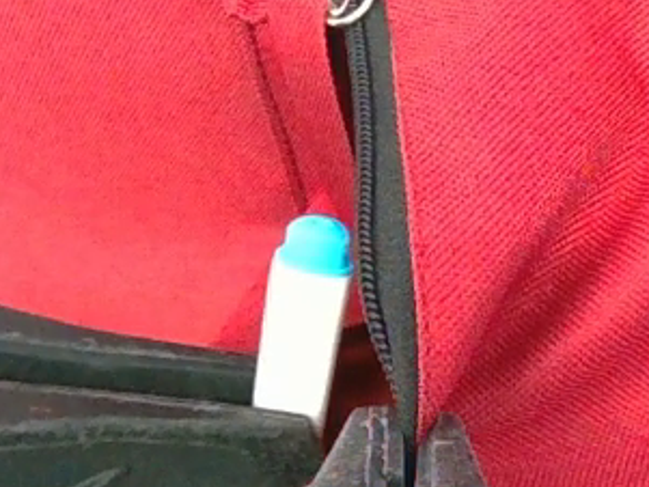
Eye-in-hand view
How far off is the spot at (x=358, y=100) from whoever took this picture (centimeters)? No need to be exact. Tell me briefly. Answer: The spot at (x=358, y=100) is at a depth of 16cm.
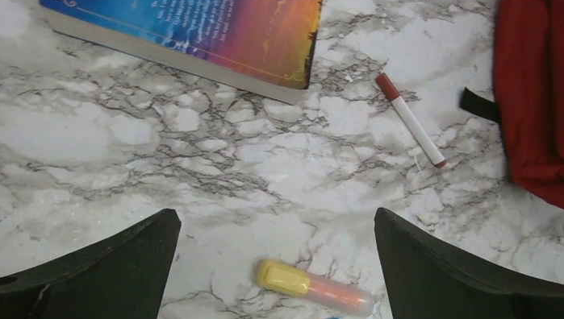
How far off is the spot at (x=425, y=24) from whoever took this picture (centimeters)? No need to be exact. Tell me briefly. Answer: The spot at (x=425, y=24) is at a depth of 41cm.
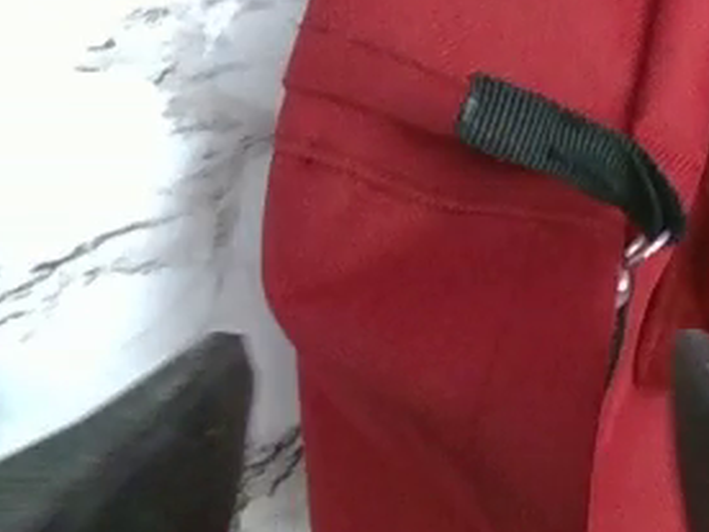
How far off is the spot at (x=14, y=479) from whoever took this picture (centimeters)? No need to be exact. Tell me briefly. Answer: The spot at (x=14, y=479) is at a depth of 10cm.
